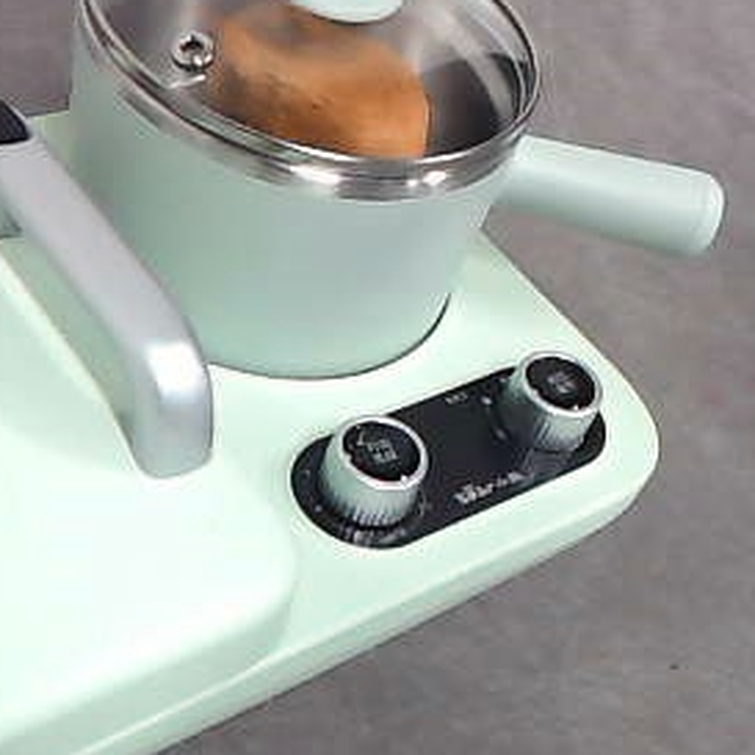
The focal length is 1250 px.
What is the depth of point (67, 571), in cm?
33.9
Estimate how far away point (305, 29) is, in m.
0.411
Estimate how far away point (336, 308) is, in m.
0.423
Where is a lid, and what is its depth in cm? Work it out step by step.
Location: (297, 34)
Opposite edges: (92, 47), (529, 47)
Size in pixels = 529 - 92 = 437 px
True size ≈ 15.4 cm
Depth = focal length · true size / size in pixels = 1250 · 15.4 / 437 = 44.1 cm
